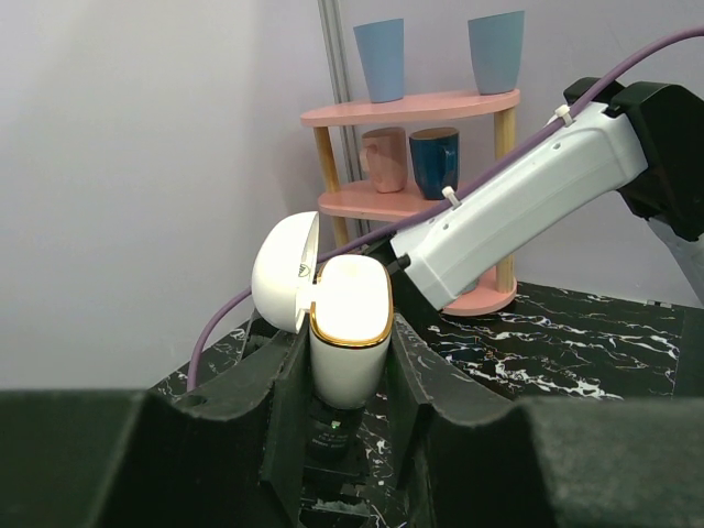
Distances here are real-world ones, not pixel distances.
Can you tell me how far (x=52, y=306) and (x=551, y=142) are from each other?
25.63 inches

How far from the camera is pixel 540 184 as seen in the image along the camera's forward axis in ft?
0.967

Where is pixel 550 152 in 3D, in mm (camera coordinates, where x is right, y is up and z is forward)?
(135, 79, 292)

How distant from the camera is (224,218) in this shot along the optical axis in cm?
80.0

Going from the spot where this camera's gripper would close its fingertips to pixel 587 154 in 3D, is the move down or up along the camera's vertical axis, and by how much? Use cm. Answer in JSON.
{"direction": "up", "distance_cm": 9.6}

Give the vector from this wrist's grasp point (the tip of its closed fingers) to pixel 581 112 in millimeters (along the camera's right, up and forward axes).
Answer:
(164, 130, 153)

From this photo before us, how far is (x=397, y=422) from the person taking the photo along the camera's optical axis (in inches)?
3.75

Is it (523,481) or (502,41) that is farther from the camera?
(502,41)

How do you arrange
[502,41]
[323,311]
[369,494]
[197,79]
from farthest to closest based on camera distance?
1. [197,79]
2. [502,41]
3. [369,494]
4. [323,311]

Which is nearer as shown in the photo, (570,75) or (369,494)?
(369,494)

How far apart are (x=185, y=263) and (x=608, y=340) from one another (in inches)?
27.74

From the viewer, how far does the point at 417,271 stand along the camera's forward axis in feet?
1.022

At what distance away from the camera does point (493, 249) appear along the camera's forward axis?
314mm

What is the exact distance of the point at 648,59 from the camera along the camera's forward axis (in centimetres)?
64.0

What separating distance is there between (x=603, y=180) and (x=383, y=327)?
0.256 m

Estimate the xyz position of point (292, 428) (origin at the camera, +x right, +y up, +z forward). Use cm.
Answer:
(-1.3, -3.3, 8.8)

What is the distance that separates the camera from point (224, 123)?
763 mm

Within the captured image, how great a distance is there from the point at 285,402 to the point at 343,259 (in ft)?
0.210

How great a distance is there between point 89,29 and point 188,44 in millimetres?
149

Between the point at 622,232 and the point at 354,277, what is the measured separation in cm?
79.5

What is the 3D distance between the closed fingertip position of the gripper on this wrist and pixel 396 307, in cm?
17.3

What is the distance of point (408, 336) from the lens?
11.9cm

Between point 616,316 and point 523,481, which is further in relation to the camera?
point 616,316

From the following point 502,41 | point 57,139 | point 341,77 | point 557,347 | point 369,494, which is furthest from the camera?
point 341,77

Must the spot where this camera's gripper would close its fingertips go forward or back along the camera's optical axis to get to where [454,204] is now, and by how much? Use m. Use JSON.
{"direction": "forward", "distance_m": 0.173}

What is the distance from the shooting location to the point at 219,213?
78.7cm

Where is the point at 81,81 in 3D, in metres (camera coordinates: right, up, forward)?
(-0.369, 0.253, 0.576)
